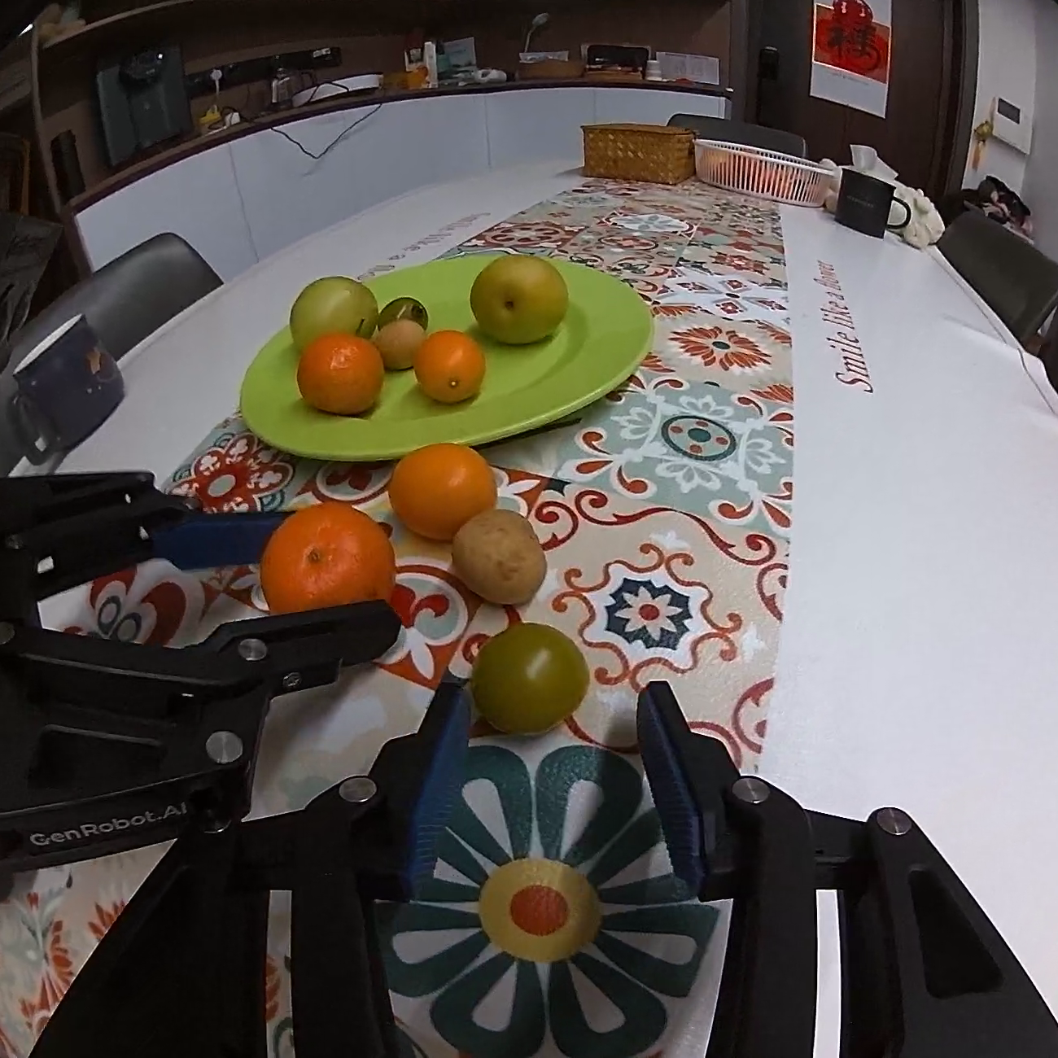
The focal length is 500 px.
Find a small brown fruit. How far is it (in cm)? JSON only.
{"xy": [497, 553], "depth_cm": 13.8}
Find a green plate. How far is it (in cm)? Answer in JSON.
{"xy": [596, 347], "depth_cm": 22.1}
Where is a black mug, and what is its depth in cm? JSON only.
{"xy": [863, 207], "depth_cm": 48.7}
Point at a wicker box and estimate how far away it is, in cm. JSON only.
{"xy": [624, 152], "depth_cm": 58.8}
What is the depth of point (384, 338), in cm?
22.2
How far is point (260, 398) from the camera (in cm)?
20.8
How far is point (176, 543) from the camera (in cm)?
11.6
